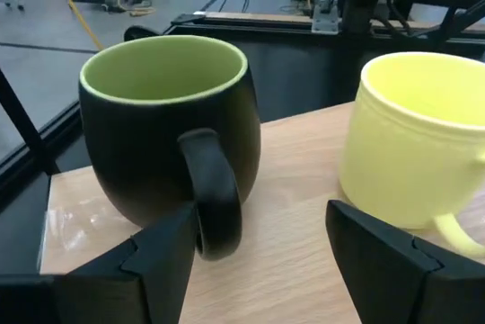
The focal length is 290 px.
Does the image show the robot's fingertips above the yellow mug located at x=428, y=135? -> No.
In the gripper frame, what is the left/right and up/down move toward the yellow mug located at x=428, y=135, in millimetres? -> Right 85 mm / up 20 mm.
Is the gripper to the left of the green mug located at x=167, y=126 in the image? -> No.
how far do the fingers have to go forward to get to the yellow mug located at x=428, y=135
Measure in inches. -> 1.7 in.
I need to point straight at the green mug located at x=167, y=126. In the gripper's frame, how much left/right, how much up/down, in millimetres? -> Left 40 mm / up 28 mm.
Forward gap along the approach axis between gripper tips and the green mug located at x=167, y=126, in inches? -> 1.1 in.
